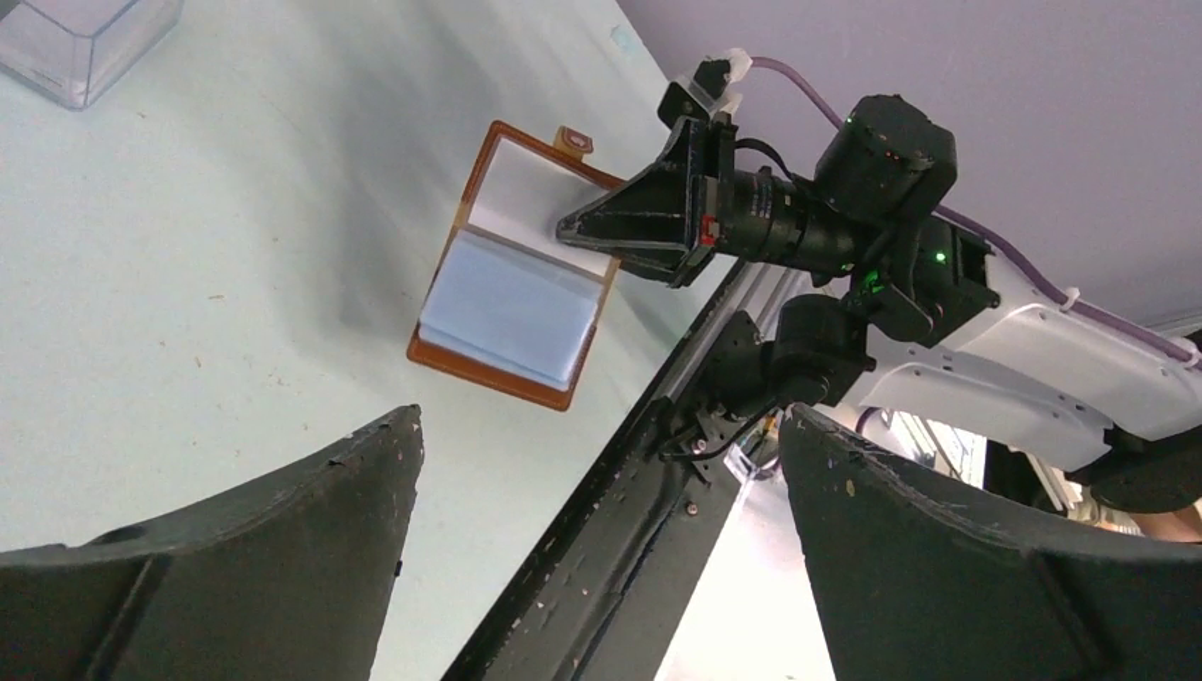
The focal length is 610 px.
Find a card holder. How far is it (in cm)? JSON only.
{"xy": [519, 287], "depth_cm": 35.8}
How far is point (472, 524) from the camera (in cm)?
38.9
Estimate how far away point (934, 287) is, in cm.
38.2
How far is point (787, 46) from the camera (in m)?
0.679
